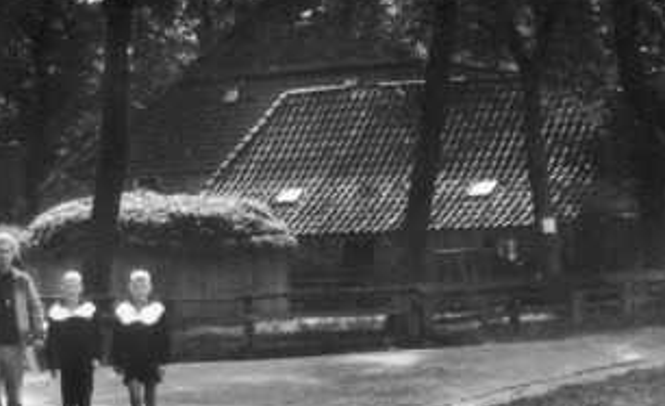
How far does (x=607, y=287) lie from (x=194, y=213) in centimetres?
826

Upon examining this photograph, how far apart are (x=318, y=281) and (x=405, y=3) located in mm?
7786

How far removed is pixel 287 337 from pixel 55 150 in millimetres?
37029

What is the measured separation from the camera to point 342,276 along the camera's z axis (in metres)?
40.1

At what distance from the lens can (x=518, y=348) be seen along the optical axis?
85.7ft

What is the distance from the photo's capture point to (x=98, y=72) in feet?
206

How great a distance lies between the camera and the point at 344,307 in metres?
30.7

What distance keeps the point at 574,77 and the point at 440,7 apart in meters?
6.60

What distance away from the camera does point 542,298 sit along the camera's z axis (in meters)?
32.0

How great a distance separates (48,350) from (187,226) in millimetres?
15993

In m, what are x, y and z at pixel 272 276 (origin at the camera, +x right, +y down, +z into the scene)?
(-1.18, 1.46, 32.65)

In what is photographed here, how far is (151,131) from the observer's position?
53.7 m

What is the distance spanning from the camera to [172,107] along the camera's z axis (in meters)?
55.0

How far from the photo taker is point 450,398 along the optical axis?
62.8ft

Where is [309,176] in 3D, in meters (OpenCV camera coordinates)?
(-0.59, -0.67, 42.74)

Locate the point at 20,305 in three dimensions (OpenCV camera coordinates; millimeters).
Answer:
(-2872, 937, 15073)

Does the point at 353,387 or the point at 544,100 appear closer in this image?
the point at 353,387

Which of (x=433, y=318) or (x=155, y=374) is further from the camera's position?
(x=433, y=318)

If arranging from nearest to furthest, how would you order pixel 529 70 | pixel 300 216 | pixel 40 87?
pixel 529 70
pixel 300 216
pixel 40 87

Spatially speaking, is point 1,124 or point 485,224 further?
point 1,124

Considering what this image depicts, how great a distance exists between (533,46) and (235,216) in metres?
8.78

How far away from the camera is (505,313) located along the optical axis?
31.4 m

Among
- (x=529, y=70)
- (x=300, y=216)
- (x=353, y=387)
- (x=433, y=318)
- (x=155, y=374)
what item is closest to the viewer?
(x=155, y=374)
